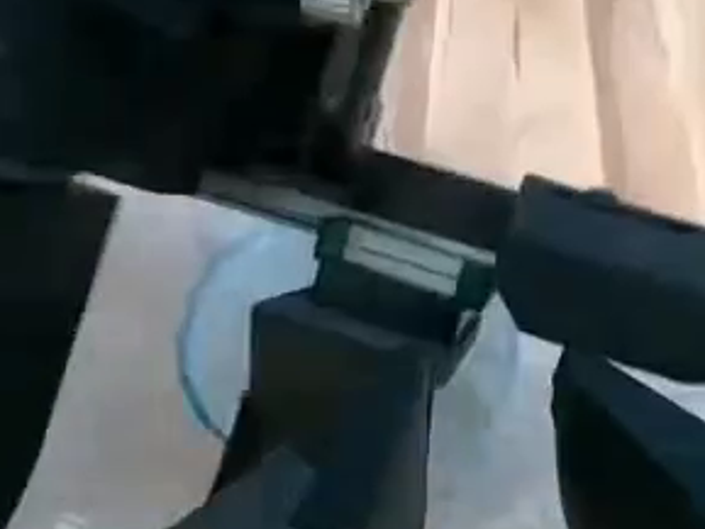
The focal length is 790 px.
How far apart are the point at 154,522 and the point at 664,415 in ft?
0.698

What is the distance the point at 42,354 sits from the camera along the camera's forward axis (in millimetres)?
152

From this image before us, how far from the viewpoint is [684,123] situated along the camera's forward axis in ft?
1.208

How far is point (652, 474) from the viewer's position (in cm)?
7.0

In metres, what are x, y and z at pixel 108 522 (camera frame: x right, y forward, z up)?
(-0.077, 0.259, -0.082)

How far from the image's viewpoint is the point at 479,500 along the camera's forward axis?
250 millimetres

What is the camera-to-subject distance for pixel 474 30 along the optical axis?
0.419 metres

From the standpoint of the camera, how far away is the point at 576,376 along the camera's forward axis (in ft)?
0.307

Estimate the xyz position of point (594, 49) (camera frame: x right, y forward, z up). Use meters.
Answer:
(0.128, 0.406, 0.114)

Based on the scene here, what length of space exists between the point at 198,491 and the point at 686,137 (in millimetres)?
267

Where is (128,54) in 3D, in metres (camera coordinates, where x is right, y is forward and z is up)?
(-0.032, 0.115, 0.030)

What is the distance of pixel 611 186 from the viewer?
1.131ft

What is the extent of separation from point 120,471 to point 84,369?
4.5 centimetres

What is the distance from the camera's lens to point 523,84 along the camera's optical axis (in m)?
0.391

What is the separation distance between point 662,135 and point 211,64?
0.295m

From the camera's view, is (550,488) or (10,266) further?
(550,488)

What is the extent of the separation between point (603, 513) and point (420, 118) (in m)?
0.310

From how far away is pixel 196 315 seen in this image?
0.307 metres

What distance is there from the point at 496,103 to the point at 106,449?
234 millimetres

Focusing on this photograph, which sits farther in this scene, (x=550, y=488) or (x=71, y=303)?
(x=550, y=488)
